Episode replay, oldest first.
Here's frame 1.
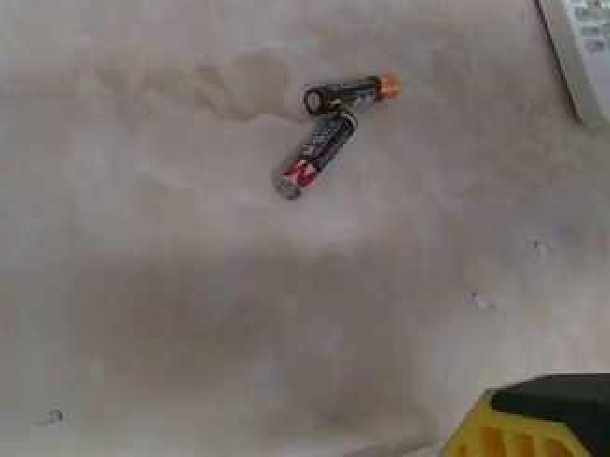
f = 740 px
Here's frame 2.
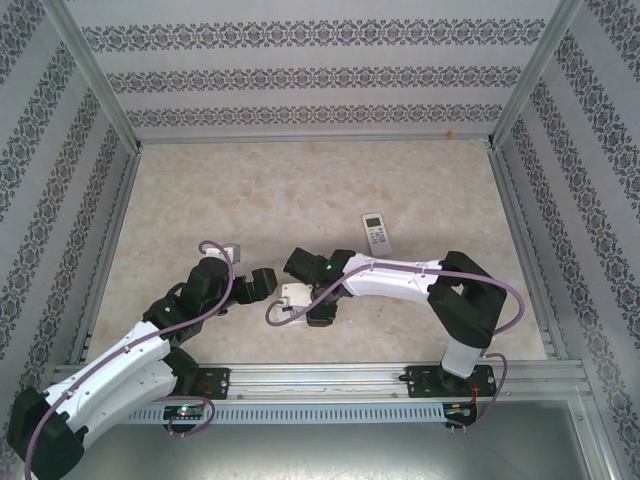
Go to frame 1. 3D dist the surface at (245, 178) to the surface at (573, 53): 208 mm
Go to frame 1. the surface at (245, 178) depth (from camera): 246 mm
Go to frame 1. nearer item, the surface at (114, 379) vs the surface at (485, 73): The surface at (114, 379)
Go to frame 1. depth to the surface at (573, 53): 369 mm
